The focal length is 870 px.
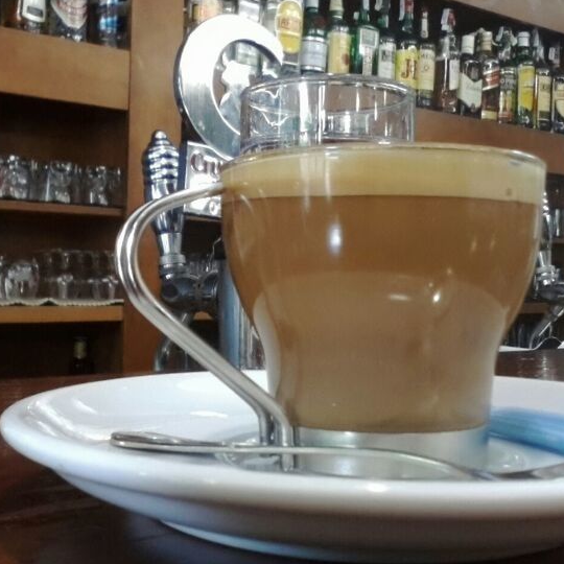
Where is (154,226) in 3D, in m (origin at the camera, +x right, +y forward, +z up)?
(-0.13, 0.87, 0.06)

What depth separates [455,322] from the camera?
1.07 feet

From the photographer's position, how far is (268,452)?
0.27 meters

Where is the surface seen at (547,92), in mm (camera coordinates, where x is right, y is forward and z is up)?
(758, 2493, 541)

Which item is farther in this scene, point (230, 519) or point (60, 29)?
point (60, 29)

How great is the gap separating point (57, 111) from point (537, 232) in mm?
1567

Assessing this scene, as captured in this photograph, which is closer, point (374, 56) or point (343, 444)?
point (343, 444)

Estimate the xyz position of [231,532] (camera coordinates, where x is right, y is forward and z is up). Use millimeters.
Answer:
(-13, 216, -62)

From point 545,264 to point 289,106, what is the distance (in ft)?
2.56

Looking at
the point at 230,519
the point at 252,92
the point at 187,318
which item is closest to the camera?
the point at 230,519

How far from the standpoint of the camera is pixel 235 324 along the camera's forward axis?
761mm

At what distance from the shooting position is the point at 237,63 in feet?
3.05

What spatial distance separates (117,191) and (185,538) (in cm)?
152

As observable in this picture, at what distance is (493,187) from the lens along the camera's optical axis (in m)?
0.32

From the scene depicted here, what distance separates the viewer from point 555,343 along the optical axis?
54.2 inches

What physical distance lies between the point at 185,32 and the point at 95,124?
0.27 meters

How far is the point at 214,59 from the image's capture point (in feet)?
2.93

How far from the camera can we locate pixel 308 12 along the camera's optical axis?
2.00m

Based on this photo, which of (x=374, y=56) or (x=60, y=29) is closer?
(x=60, y=29)

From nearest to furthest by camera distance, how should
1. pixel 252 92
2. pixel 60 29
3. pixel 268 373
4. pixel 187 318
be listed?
pixel 268 373
pixel 252 92
pixel 187 318
pixel 60 29

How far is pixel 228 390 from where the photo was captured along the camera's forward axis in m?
0.45

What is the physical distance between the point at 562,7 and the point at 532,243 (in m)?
2.36

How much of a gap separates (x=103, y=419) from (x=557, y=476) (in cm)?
21
